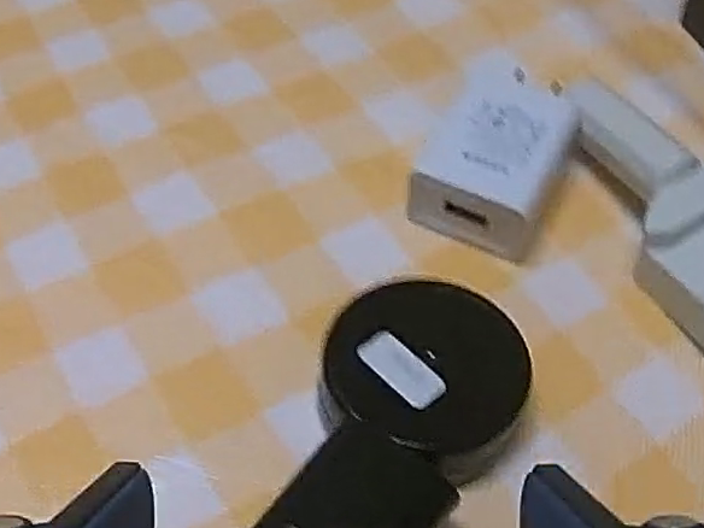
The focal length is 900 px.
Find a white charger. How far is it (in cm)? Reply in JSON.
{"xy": [492, 162], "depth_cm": 23.1}
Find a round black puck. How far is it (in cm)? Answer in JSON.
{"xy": [424, 363], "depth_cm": 19.4}
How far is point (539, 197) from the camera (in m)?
0.231
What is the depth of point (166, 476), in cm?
19.1
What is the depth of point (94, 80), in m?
0.271
